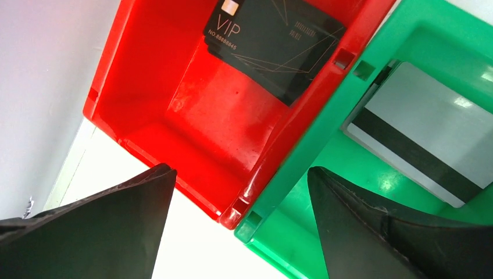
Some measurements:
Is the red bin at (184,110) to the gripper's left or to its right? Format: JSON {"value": "left"}
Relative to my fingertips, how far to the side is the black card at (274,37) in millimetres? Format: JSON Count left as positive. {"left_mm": -23}
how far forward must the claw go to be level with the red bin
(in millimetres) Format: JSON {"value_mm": 82}
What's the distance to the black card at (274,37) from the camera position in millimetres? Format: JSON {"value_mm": 173}
